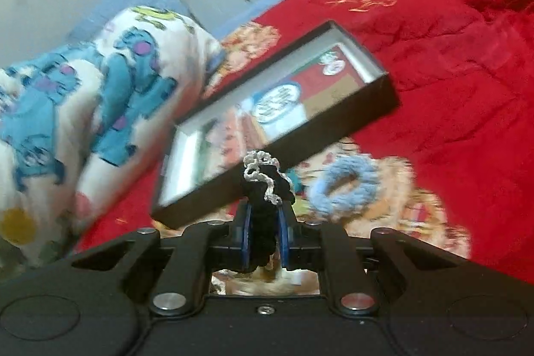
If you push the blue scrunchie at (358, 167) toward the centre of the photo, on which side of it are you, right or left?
Right.
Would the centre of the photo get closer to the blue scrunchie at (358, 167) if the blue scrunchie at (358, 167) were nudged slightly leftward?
Yes.
